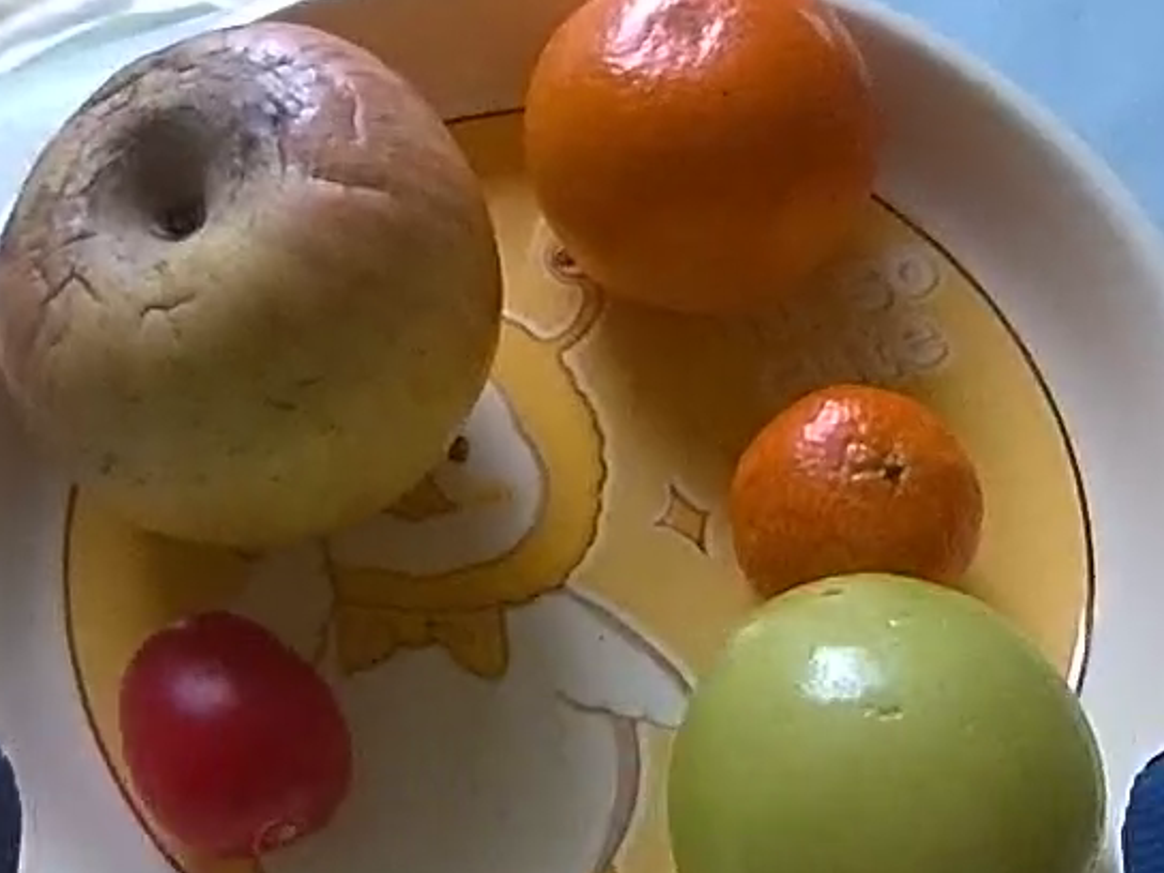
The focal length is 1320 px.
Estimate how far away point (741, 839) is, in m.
0.137
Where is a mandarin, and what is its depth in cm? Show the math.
Pixel: (852, 488)
Endpoints: (729, 497), (976, 477)
Size in the image = √((976 - 729)² + (497 - 477)²) = 248 px
Real size ≈ 3.5 cm
Depth = focal length · real size / size in the image = 1320 · 3.5 / 248 = 18.6 cm
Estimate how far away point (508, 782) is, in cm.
18.0
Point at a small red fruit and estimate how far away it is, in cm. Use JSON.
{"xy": [232, 737], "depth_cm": 15.9}
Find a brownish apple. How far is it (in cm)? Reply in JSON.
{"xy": [244, 285], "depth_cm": 15.1}
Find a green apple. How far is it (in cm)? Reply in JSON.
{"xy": [882, 801], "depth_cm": 13.2}
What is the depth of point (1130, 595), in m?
0.187
